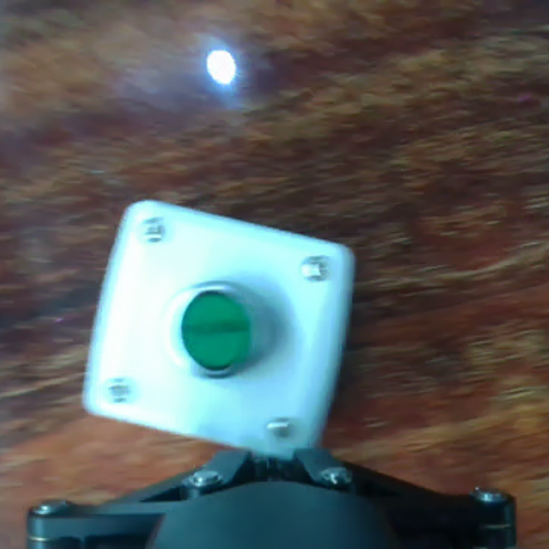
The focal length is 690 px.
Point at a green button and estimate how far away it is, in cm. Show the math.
Position in the image: (215, 325)
Endpoints: (216, 292), (216, 369)
Size in the image = 369 - 292 = 77 px
Real size ≈ 2.3 cm
Distance = focal length × real size / size in the image = 690 × 2.3 / 77 = 20.6 cm
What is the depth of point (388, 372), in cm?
28.8
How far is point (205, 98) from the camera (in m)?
0.293
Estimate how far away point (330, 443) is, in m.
0.286
